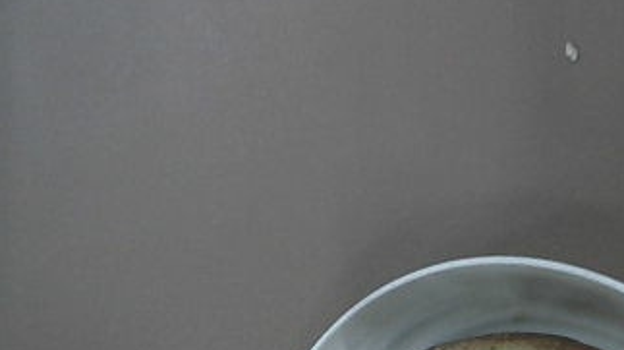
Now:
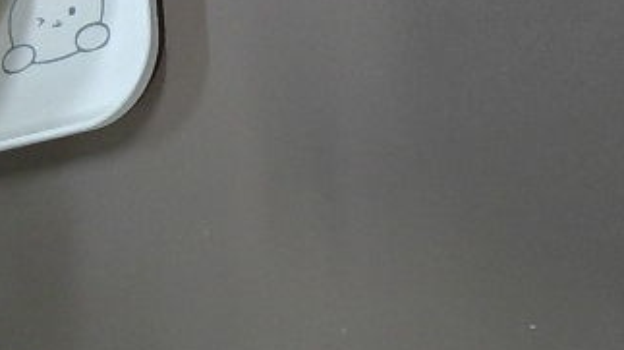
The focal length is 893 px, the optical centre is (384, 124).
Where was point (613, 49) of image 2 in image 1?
out of view
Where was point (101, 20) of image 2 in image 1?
out of view
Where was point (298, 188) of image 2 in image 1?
out of view
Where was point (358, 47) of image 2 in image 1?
out of view
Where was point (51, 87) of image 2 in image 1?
out of view
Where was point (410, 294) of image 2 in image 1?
out of view
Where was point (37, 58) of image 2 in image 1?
out of view
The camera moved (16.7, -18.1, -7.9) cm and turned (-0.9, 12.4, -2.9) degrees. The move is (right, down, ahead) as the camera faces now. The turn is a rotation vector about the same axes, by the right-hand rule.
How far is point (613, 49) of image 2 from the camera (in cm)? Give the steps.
Match in image 1: out of view, so can't triangulate
Depth ≈ 28.9 cm
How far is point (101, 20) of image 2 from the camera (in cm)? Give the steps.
Match in image 1: out of view, so can't triangulate
Depth ≈ 37.6 cm
